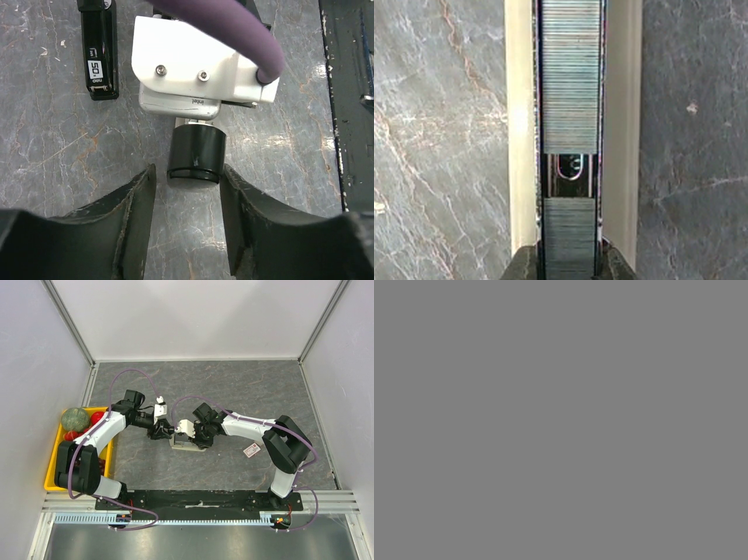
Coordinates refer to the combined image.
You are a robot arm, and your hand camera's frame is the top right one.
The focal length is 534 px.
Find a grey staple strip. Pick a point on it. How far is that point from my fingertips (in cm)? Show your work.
Where the fingertips would meet: at (568, 260), depth ≈ 14.9 cm
Grey staple strip: at (568, 235), depth ≈ 12.5 cm
Ahead = object depth - fingertip depth = 12.5 - 14.9 = -2.4 cm
Right of the fingertips ≈ 0.0 cm
Down from the fingertips ≈ -0.9 cm
Distance = √(ahead² + right² + down²) = √((-2.4)² + 0.0² + (-0.9)²) = 2.6 cm
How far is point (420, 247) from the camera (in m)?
0.165
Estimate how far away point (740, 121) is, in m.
0.146
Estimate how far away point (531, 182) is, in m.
0.156
